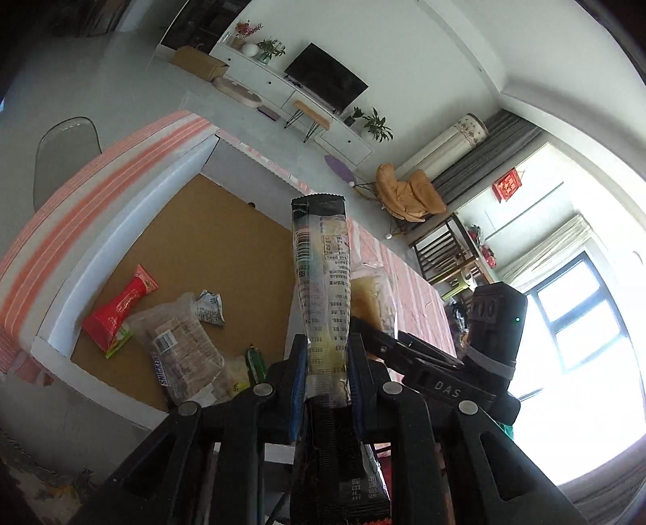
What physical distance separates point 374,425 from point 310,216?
0.293ft

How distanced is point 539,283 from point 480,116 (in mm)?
2485

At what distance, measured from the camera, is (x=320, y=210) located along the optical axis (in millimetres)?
113

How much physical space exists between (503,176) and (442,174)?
2.655 ft

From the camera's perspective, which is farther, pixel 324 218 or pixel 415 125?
pixel 415 125

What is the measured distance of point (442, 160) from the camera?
2.524 meters

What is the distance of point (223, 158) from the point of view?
43.7 cm

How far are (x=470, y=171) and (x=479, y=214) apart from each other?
52.3 centimetres

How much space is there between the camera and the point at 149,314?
26.3cm

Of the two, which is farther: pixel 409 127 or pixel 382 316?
pixel 409 127

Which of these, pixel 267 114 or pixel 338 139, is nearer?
pixel 267 114

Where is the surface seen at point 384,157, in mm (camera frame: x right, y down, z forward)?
(744, -1547, 2871)

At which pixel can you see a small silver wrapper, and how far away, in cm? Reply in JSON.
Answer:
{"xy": [210, 307], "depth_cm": 33.3}

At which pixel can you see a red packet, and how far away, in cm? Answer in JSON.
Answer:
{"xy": [121, 307], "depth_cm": 23.1}

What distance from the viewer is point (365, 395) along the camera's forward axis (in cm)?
7.5

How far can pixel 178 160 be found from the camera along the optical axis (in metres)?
0.349

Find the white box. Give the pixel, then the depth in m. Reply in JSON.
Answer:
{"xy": [121, 238], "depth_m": 0.240}

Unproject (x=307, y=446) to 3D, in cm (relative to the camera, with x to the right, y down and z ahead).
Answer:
(-0.7, 6.5, 7.9)

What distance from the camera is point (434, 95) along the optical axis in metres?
2.198

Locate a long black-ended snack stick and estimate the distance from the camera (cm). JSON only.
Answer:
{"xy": [323, 283], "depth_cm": 10.8}

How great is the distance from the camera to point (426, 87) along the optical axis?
2.142 m
